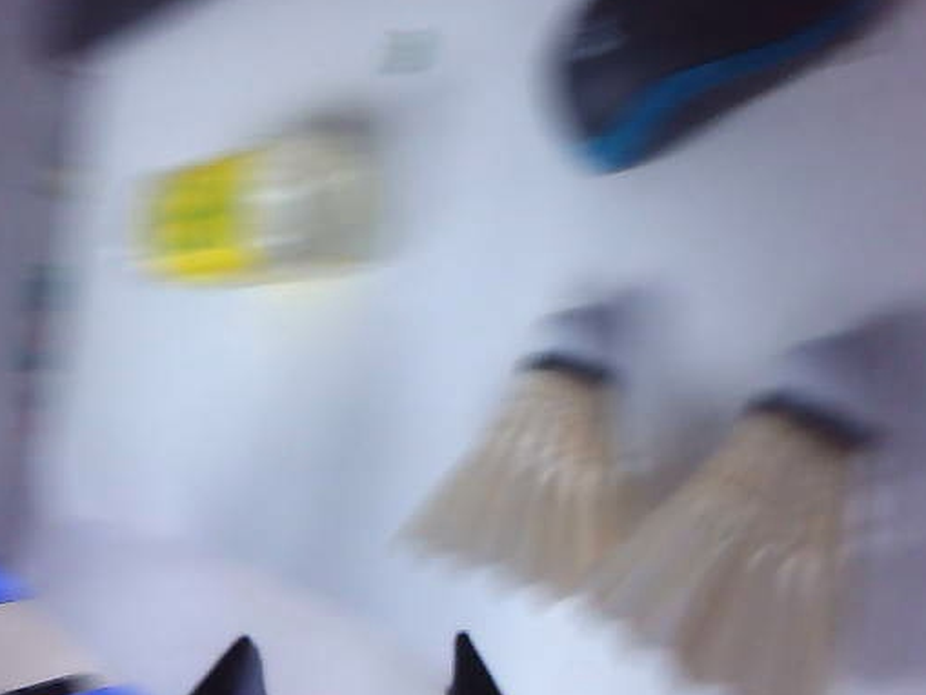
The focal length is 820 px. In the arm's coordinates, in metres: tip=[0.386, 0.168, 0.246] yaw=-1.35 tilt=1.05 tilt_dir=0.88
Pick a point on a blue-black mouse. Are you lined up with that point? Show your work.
Blue-black mouse: at (719, 17)
Where the gripper would land, going straight down: (892, 576)
Gap right in the image ≈ -0.015 m
Gap up in the image ≈ 0.141 m
Image right, in the arm's axes = (cos(yaw), sin(yaw)) = (cos(-1.35), sin(-1.35)) = (0.219, -0.976)
Image up, in the arm's axes = (-sin(yaw), cos(yaw)) = (0.976, 0.219)
Move = gap right × image right + gap up × image up = -0.015 × (0.219, -0.976) + 0.141 × (0.976, 0.219) = (0.134, 0.046) m
Goal = tip + move = (0.386, 0.168) + (0.134, 0.046) = (0.520, 0.214) m
Length of the move = √(0.134² + 0.046²) = 0.142 m
Lined up (within 0.02 m)? 0.142 ≥ 0.02, so no
